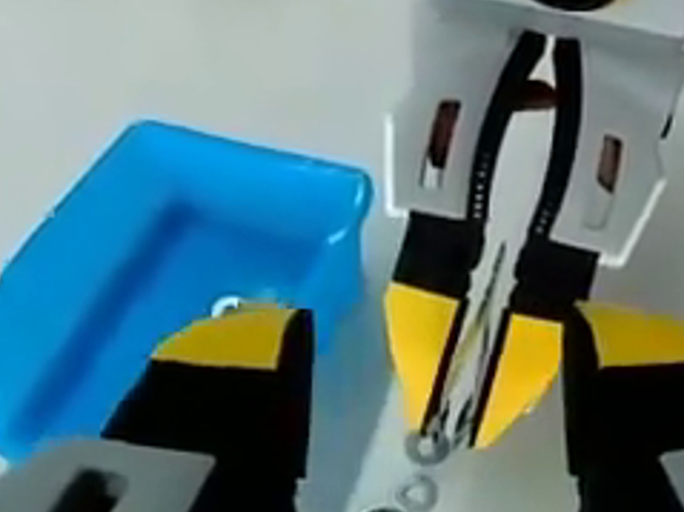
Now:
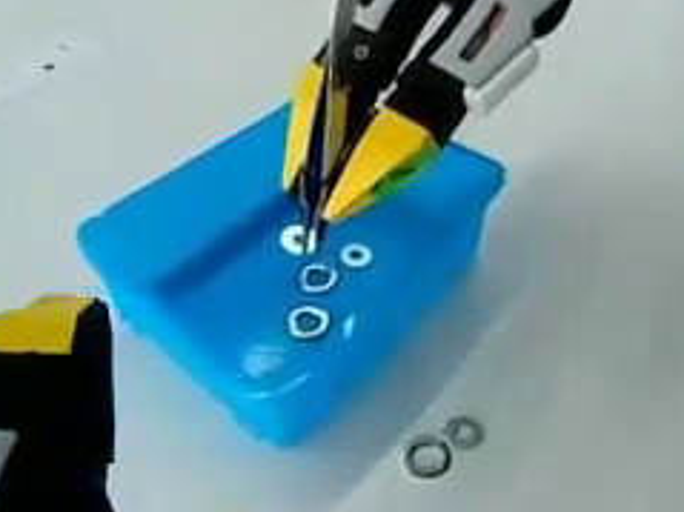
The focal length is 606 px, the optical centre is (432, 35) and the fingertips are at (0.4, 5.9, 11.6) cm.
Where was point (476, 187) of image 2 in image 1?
[340, 198]
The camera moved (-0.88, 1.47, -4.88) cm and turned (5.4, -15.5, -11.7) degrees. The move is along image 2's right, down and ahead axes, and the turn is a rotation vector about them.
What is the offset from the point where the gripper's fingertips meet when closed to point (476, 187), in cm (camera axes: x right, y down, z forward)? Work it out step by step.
In image 1: (340, 198)
Lens distortion: small
With the camera's turn undone = (340, 198) rotated by (-5.4, 15.5, 11.7) degrees = (466, 253)
Parallax in y = 253 - 187 = 66 px
Pixels from centre = 253 - 35 = 218 px
Depth = (focal length * move down - pixels from centre * move ahead) / parallax = (606 * 1.47 - 218 * (-4.88)) / 66 = (890.82 - (-1063.84)) / 66 = 1954.66 / 66 = 29.6 cm
Right of the camera ~ 2.2 cm
Down from the camera ~ 7.6 cm
Offset = (right, down, depth) - fingertips = (2.2, 7.6, 29.6) - (0.4, 5.9, 11.6) = (1.8, 1.7, 18.0) cm
Would closing now pinch that exact spot? no
